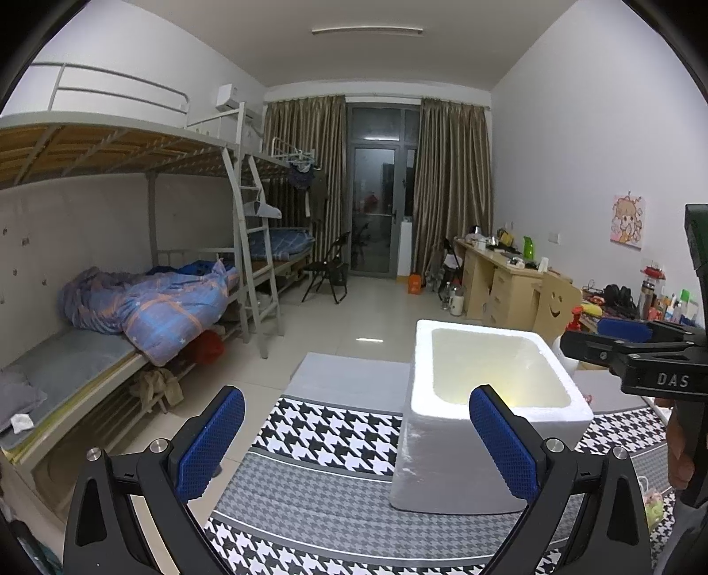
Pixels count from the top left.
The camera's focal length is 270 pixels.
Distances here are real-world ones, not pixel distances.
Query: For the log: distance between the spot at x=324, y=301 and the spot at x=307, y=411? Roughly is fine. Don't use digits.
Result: Nine feet
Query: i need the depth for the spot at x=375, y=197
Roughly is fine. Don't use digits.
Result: Twelve feet
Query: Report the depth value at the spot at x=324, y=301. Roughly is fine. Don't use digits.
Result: Ten feet
